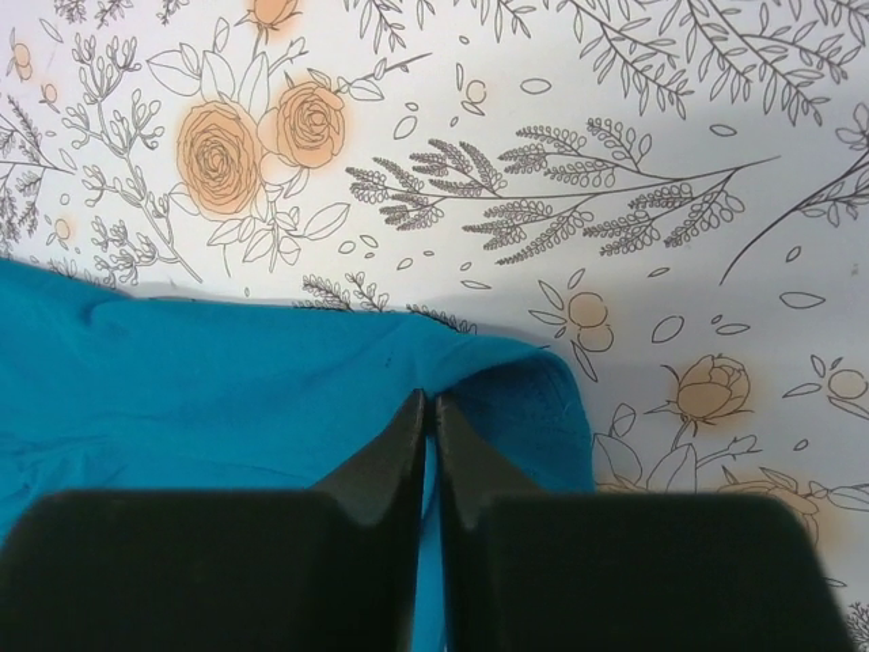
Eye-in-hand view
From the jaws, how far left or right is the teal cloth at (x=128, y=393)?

My estimate is 12.8 cm to the left.

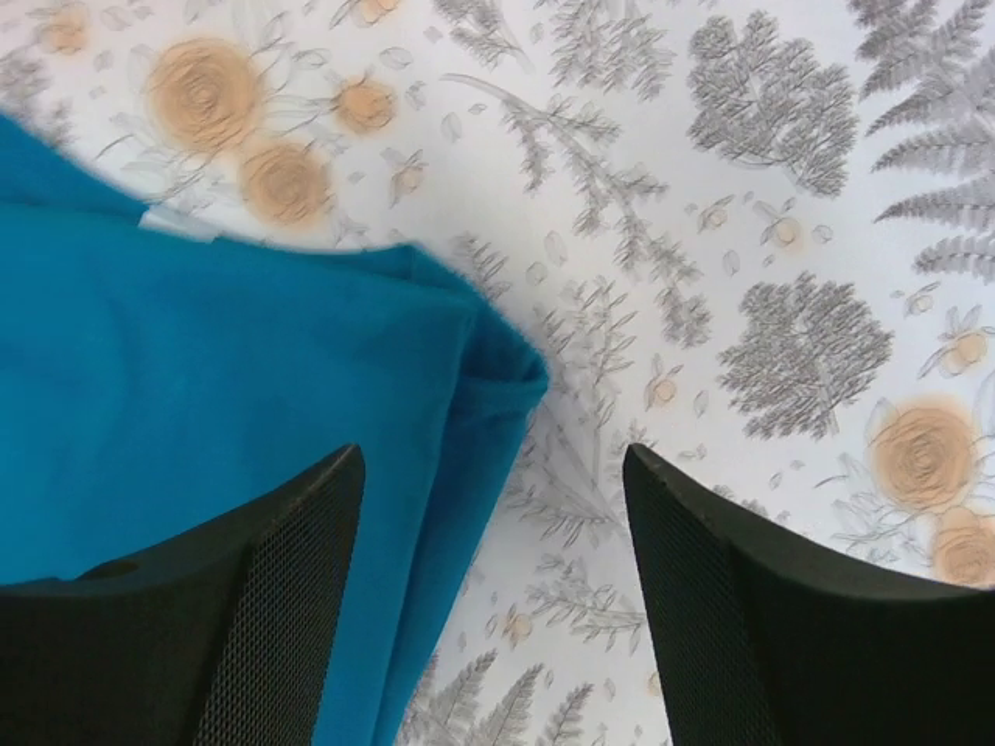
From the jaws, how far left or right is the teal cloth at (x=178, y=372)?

My estimate is 10.1 cm to the left.

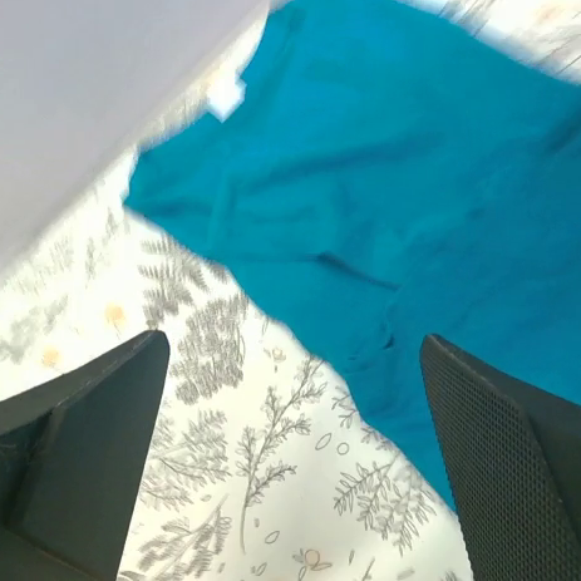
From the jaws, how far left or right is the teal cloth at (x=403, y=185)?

My estimate is 6.4 cm to the right.

